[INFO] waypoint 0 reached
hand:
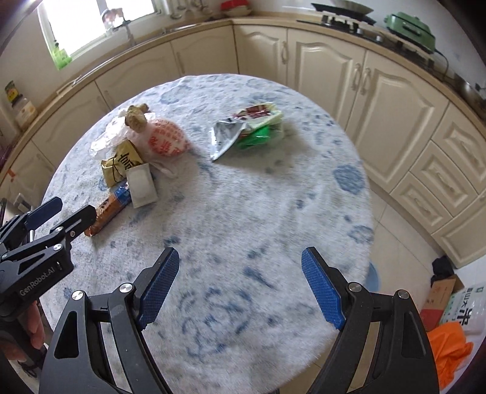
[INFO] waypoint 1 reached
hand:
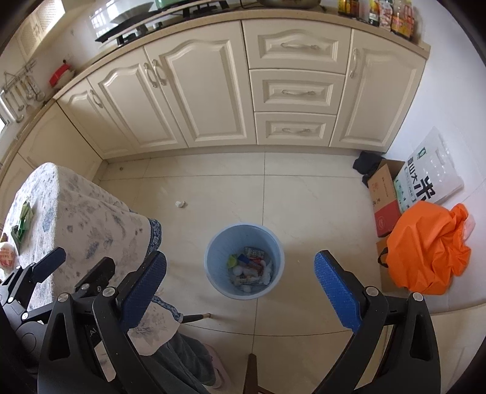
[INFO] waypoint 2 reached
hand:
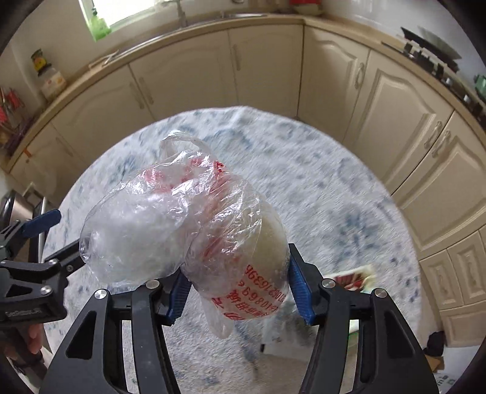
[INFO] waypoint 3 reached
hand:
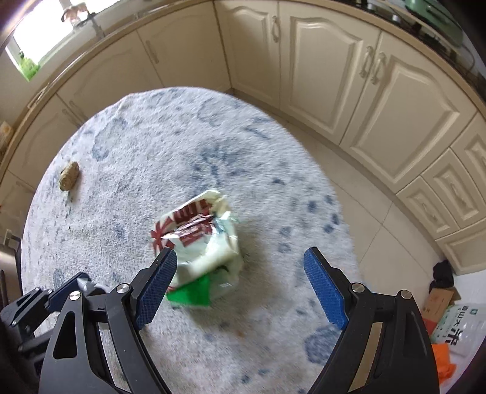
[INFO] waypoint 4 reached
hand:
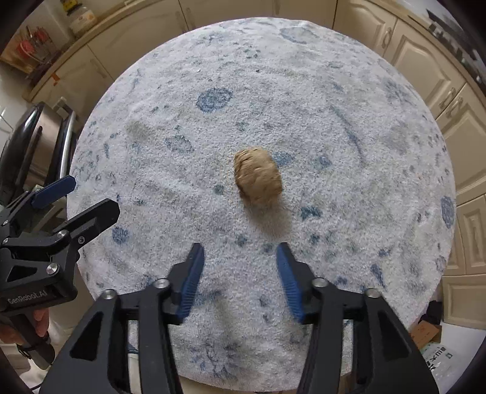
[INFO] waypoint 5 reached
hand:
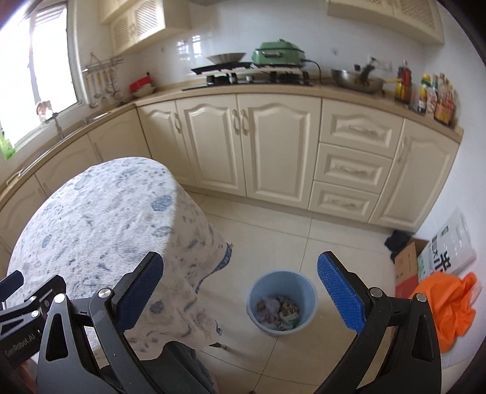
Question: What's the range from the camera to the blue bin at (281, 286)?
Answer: 26.8 inches

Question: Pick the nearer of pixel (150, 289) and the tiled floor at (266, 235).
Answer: Pixel (150, 289)

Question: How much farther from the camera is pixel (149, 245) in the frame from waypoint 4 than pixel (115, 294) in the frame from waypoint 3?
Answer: 2.6 inches

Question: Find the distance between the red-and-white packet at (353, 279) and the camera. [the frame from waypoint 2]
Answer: 4.7 inches

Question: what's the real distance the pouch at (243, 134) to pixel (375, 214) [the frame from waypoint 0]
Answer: 40.7 inches

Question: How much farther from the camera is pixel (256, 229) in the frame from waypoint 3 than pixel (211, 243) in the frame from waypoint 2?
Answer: 2.0 inches

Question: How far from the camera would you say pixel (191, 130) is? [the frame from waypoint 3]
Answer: 7.0 inches

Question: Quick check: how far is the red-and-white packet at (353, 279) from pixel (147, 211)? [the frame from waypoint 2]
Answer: 5.9 inches

